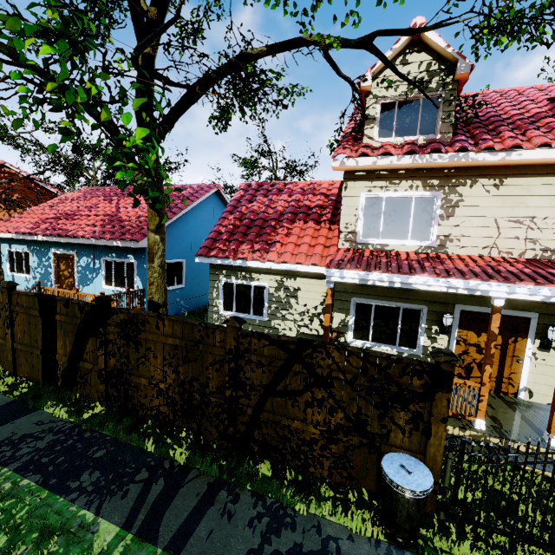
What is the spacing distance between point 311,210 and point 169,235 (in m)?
6.66

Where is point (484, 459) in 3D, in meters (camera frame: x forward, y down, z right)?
(5.30, 3.47, 3.95)

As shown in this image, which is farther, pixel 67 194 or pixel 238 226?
pixel 67 194

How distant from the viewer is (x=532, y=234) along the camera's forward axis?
6.59 m

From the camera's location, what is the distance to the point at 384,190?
7586 millimetres

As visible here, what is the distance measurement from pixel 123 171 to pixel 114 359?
4632 mm

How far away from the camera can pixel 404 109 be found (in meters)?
7.27

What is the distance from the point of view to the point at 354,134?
8328 millimetres

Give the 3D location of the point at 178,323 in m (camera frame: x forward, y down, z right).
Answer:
(5.52, 0.91, -1.97)

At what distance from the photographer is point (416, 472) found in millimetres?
3893

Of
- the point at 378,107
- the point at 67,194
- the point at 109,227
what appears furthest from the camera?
the point at 67,194

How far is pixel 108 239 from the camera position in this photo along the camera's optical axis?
37.2ft

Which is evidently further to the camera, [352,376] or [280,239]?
[280,239]

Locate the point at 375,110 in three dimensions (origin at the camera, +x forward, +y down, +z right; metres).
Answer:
(7.46, -4.49, 2.62)

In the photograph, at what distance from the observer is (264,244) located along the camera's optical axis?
9.87 m

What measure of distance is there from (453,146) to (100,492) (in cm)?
984

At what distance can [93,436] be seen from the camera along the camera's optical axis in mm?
5594

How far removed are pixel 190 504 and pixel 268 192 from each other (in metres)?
10.9

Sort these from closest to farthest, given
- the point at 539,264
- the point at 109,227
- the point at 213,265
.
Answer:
1. the point at 539,264
2. the point at 213,265
3. the point at 109,227

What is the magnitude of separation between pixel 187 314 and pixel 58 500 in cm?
1025

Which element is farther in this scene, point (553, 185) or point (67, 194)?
point (67, 194)

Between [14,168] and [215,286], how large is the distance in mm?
28621

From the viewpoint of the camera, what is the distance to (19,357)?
7473 mm
